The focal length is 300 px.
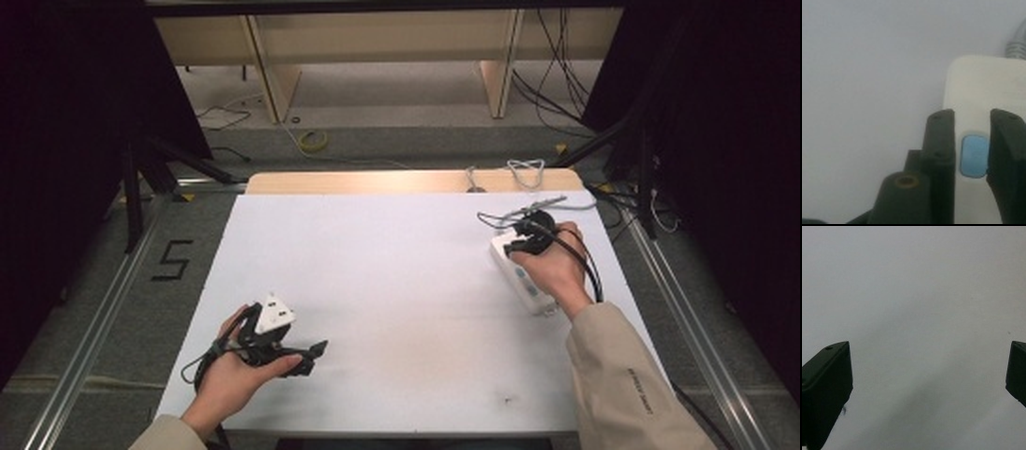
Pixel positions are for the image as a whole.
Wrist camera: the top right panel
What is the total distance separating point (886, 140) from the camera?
0.164 metres

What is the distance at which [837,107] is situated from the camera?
6.81 inches

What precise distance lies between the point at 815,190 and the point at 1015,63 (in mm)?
120

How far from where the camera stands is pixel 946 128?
0.295ft

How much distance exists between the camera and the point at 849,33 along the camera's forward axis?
0.191 metres

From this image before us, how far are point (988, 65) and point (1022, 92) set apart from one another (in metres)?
0.022

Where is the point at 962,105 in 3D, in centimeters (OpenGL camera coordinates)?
(2.3, 0.3, -13.8)

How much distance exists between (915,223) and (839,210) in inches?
4.12

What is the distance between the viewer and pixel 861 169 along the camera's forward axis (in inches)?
6.27

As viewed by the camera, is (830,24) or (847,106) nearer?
(847,106)

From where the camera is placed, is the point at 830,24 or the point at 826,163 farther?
the point at 830,24

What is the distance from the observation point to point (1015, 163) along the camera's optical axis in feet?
0.237

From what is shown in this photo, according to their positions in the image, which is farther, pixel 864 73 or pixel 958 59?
pixel 864 73

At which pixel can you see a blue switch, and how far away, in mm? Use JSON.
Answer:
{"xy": [974, 156], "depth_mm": 127}

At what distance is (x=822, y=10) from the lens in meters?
0.198

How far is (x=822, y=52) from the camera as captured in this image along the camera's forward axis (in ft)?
0.613

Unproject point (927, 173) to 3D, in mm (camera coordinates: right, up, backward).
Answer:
(4, -16, -75)

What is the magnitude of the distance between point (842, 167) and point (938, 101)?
63mm
